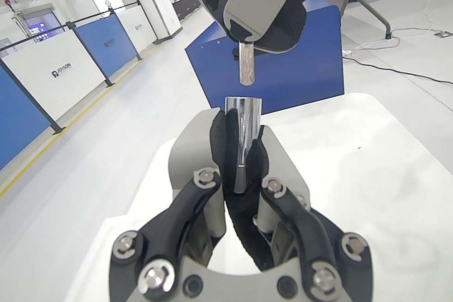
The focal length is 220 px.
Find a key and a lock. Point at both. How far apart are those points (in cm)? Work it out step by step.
Key: pixel (246, 65), depth ≈ 11.7 cm
Lock: pixel (241, 111), depth ≈ 11.5 cm
Difference across the image ≈ 2.5 cm
Depth difference = 11.7 − 11.5 = 0.2 cm
Distance = √(difference across the image² + depth difference²) = √(2.5² + 0.2²) = 2.5 cm
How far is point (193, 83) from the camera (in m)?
2.78
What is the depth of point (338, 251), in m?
0.07
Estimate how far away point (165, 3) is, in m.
5.55
